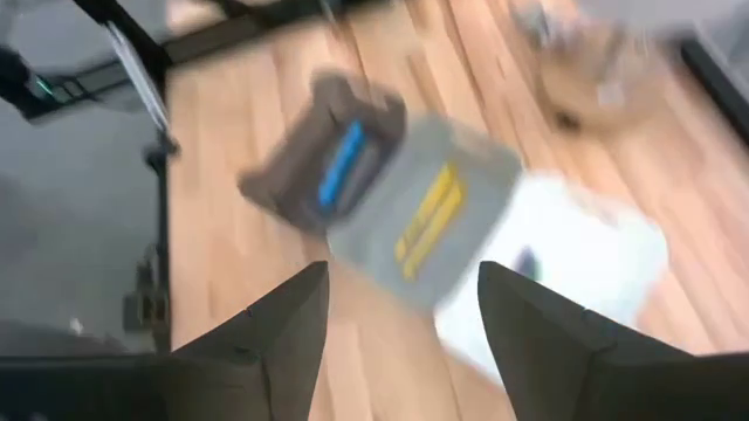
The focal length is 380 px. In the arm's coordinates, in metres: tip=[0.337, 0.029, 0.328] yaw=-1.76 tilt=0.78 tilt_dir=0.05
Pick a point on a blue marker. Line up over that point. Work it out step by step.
Blue marker: at (352, 145)
Going straight down, the gripper lands at: (449, 342)
Offset right in the image ~ -0.113 m
Offset up in the image ~ 0.261 m
Image right, in the arm's axes = (cos(yaw), sin(yaw)) = (cos(-1.76), sin(-1.76)) = (-0.188, -0.982)
Image up, in the arm's axes = (-sin(yaw), cos(yaw)) = (0.982, -0.188)
Move = offset right * image right + offset up * image up = -0.113 * (-0.188, -0.982) + 0.261 * (0.982, -0.188) = (0.278, 0.062) m
Goal = tip + move = (0.337, 0.029) + (0.278, 0.062) = (0.615, 0.091) m
Distance to move = sqrt(0.278**2 + 0.062**2) = 0.285 m
Already lined up (within 0.02 m)? 0.285 >= 0.02, so no
